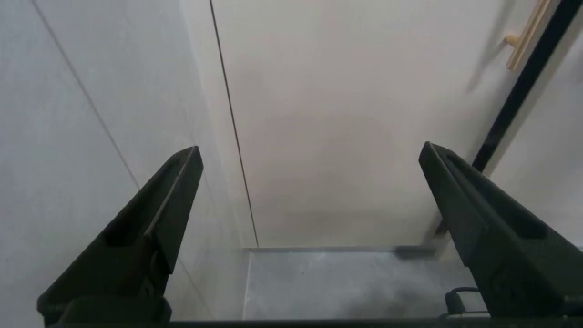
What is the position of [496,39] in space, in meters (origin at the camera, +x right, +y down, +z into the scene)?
(0.245, -0.152, 0.350)

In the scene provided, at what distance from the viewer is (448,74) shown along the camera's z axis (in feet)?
1.248

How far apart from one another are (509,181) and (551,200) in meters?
0.144

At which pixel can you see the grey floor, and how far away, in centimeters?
(338,283), 74.3 centimeters

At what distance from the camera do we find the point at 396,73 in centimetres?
37.7

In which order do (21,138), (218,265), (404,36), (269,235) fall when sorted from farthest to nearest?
(269,235) → (218,265) → (404,36) → (21,138)

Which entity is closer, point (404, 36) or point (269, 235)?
point (404, 36)

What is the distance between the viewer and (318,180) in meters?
0.524

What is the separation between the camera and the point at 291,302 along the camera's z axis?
71.0cm

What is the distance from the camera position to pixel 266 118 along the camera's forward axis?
0.418 metres

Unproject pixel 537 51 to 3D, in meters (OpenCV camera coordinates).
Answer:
(0.305, -0.144, 0.363)

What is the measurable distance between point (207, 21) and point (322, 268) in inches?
25.20

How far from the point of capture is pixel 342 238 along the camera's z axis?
665 mm

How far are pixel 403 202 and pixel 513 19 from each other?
1.123ft

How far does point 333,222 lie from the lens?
0.620 metres

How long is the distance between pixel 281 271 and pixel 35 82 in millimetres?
705

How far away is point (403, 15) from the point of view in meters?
0.326
